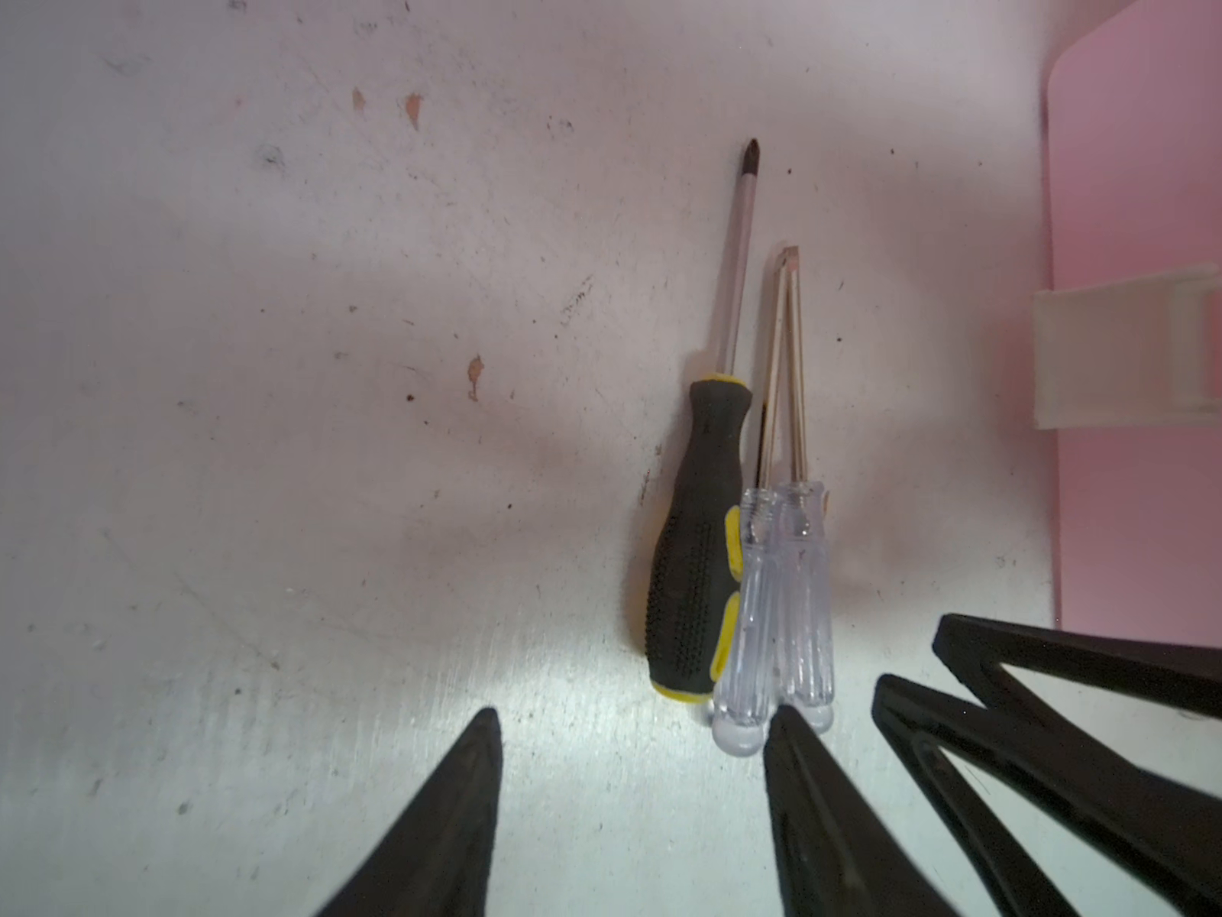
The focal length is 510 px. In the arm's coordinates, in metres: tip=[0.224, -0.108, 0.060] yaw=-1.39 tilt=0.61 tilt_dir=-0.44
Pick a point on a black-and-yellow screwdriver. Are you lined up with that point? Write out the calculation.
Black-and-yellow screwdriver: at (694, 548)
Spot straight below the gripper: (552, 649)
Error right in the picture ≈ 0.033 m
Error up in the picture ≈ 0.027 m
Picture right, in the arm's axes = (cos(yaw), sin(yaw)) = (cos(-1.39), sin(-1.39)) = (0.180, -0.984)
Picture up, in the arm's axes = (-sin(yaw), cos(yaw)) = (0.984, 0.180)
Move = error right × picture right + error up × picture up = 0.033 × (0.180, -0.984) + 0.027 × (0.984, 0.180) = (0.033, -0.028) m
Goal = tip + move = (0.224, -0.108) + (0.033, -0.028) = (0.257, -0.136) m
Distance to move = √(0.033² + (-0.028)²) = 0.043 m
Lined up (within 0.02 m)? 0.043 ≥ 0.02, so no
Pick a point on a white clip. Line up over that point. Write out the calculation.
White clip: at (1115, 350)
Spot straight below the gripper: (552, 649)
Error right in the picture ≈ 0.195 m
Error up in the picture ≈ 0.084 m
Picture right, in the arm's axes = (cos(yaw), sin(yaw)) = (cos(-1.39), sin(-1.39)) = (0.180, -0.984)
Picture up, in the arm's axes = (-sin(yaw), cos(yaw)) = (0.984, 0.180)
Move = error right × picture right + error up × picture up = 0.195 × (0.180, -0.984) + 0.084 × (0.984, 0.180) = (0.118, -0.177) m
Goal = tip + move = (0.224, -0.108) + (0.118, -0.177) = (0.342, -0.285) m
Distance to move = √(0.118² + (-0.177)²) = 0.213 m
Lined up to begin with (within 0.02 m)? 0.213 ≥ 0.02, so no
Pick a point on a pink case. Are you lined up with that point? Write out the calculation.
Pink case: at (1162, 237)
Spot straight below the gripper: (552, 649)
Error right in the picture ≈ 0.208 m
Error up in the picture ≈ 0.122 m
Picture right, in the arm's axes = (cos(yaw), sin(yaw)) = (cos(-1.39), sin(-1.39)) = (0.180, -0.984)
Picture up, in the arm's axes = (-sin(yaw), cos(yaw)) = (0.984, 0.180)
Move = error right × picture right + error up × picture up = 0.208 × (0.180, -0.984) + 0.122 × (0.984, 0.180) = (0.157, -0.183) m
Goal = tip + move = (0.224, -0.108) + (0.157, -0.183) = (0.381, -0.291) m
Distance to move = √(0.157² + (-0.183)²) = 0.241 m
Lined up (within 0.02 m)? 0.241 ≥ 0.02, so no
